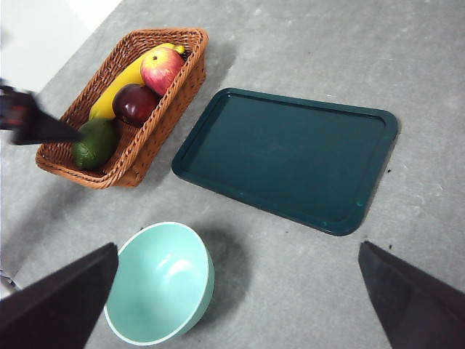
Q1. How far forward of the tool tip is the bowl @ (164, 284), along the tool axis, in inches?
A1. I'd say 8.0 in.

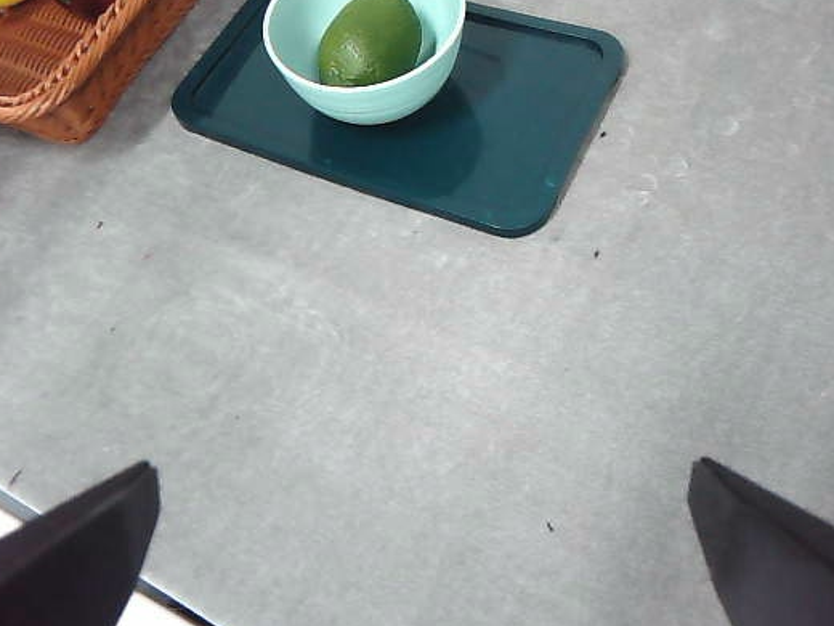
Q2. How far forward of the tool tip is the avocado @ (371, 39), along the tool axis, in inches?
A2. I'd say 13.1 in.

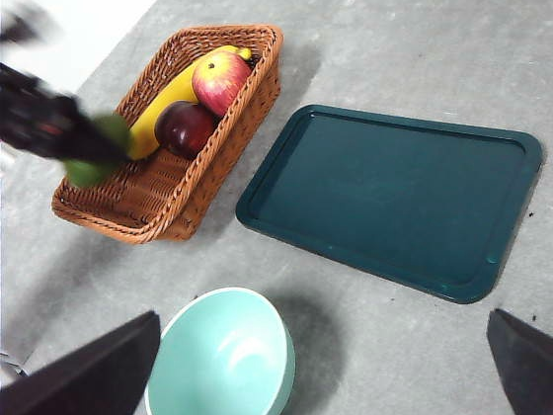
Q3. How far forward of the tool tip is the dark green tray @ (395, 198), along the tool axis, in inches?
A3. I'd say 11.1 in.

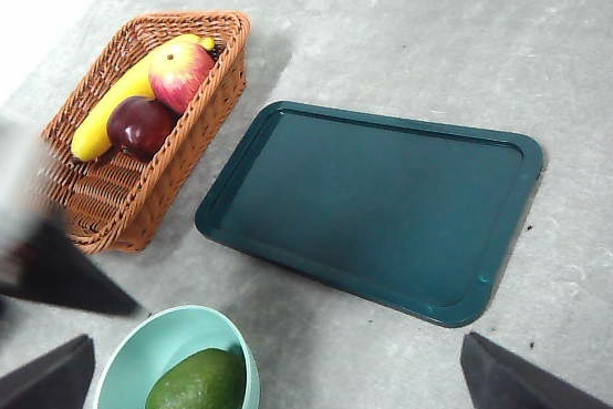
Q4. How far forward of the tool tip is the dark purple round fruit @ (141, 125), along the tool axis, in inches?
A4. I'd say 15.4 in.

